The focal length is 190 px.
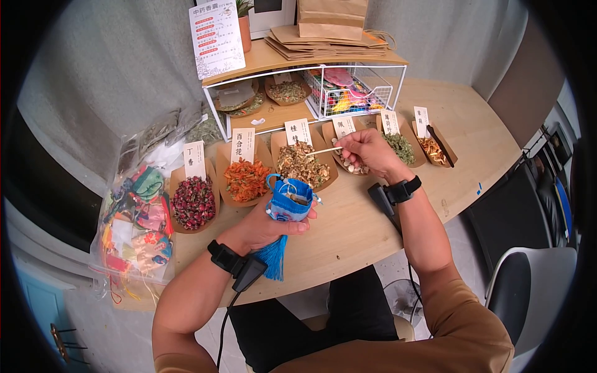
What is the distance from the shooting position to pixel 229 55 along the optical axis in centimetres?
29.8

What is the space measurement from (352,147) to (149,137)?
53.5 centimetres

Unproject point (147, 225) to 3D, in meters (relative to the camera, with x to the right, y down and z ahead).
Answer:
(-0.329, 0.088, 0.322)

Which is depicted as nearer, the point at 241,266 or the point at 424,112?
the point at 241,266

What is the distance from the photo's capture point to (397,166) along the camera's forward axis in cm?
29.7

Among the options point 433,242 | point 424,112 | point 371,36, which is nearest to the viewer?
point 433,242

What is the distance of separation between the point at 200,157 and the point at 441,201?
60.0 centimetres

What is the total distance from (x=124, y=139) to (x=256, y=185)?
56.8 centimetres

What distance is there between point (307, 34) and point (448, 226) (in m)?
1.438

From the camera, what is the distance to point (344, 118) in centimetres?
45.5

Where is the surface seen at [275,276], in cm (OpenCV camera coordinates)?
(-3.7, 16.5, 31.5)

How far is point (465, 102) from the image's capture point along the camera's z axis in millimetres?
616

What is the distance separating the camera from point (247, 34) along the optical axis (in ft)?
1.076

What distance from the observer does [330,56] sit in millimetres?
334

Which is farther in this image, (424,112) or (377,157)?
(424,112)

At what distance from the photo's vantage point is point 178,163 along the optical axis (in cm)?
43.5

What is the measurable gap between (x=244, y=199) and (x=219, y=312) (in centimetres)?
77.3

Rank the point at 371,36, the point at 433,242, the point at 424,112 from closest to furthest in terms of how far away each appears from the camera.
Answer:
the point at 433,242 < the point at 371,36 < the point at 424,112

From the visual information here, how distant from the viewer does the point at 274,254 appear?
1.082 feet

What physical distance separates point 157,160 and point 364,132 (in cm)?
52.2

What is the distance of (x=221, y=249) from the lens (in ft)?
0.907

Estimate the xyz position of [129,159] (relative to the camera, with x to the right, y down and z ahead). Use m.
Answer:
(-0.499, -0.077, 0.405)

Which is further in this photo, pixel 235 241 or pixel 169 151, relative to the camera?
pixel 169 151
